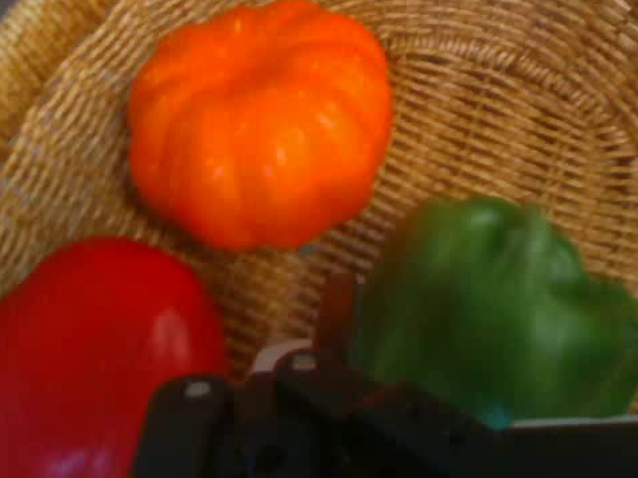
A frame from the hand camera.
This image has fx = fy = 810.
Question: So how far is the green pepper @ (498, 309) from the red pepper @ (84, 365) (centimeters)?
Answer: The distance is about 10.2 cm.

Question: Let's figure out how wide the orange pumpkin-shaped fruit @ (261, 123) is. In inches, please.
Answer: Maybe 2.9 in.

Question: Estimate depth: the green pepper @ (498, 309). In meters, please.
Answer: Roughly 0.191 m.

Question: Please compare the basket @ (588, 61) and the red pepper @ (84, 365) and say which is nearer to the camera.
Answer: Closer: the red pepper

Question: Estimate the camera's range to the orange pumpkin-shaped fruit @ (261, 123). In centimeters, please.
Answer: Its depth is about 21.4 cm.

